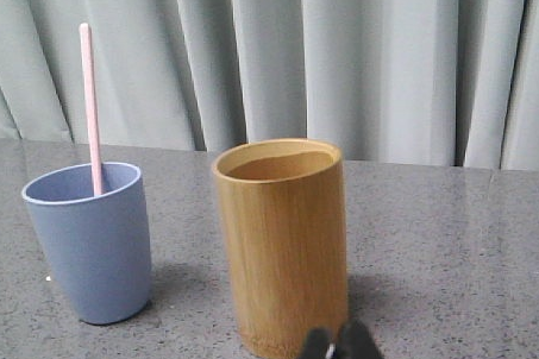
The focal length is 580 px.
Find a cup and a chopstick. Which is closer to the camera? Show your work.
Cup: at (88, 244), depth ≈ 39.2 cm
Chopstick: at (88, 105), depth ≈ 44.1 cm
Comparison: 39.2 < 44.1
Closer: cup
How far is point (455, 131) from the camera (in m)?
0.699
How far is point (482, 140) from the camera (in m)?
0.676
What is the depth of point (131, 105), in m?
0.798
